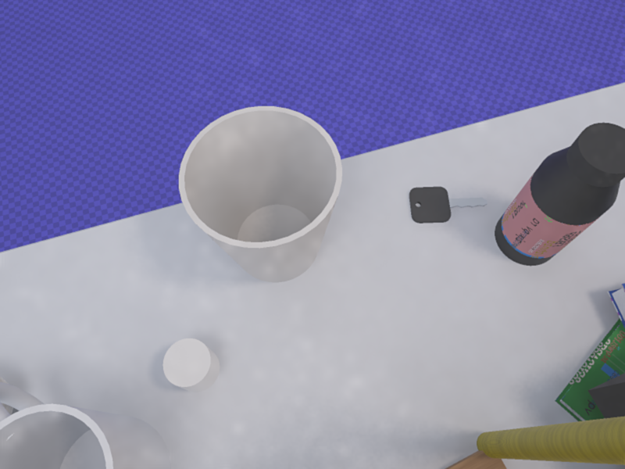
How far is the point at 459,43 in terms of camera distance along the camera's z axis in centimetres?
123.5

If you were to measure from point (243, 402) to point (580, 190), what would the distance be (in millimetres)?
227

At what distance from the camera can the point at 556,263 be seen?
33.3cm

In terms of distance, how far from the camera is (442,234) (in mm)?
344

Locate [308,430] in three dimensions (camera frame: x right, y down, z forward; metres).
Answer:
(-0.003, 0.118, 0.294)

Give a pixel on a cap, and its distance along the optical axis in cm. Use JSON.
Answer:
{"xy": [191, 365], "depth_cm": 28.5}

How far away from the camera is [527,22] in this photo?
1257mm

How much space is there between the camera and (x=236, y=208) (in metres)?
0.331

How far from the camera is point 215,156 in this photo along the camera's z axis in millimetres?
286

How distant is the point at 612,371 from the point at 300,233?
21.1 cm

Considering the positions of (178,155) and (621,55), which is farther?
(621,55)

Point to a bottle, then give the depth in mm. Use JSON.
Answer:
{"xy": [564, 196], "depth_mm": 259}

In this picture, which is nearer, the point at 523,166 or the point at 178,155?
the point at 523,166

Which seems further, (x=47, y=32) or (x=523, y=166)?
(x=47, y=32)

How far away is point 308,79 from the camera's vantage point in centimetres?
120.1

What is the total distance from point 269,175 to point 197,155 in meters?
0.064

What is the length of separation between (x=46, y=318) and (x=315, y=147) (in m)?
0.214

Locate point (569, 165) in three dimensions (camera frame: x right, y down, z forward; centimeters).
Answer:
(13.2, -3.5, 25.0)

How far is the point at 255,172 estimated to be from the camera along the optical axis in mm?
318
